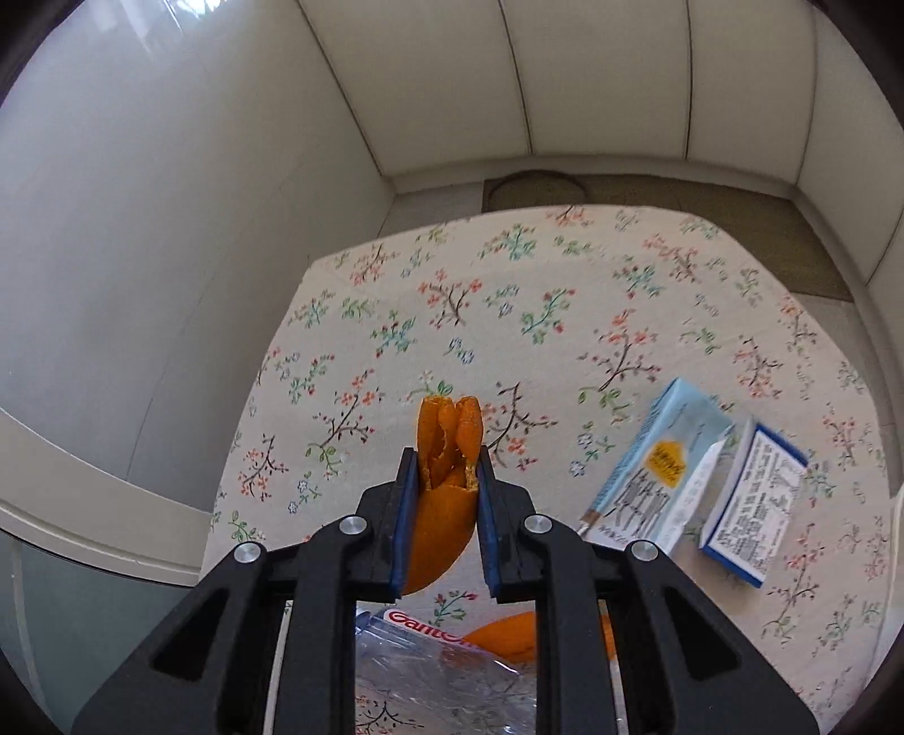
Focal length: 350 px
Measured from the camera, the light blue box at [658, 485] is 151mm away.
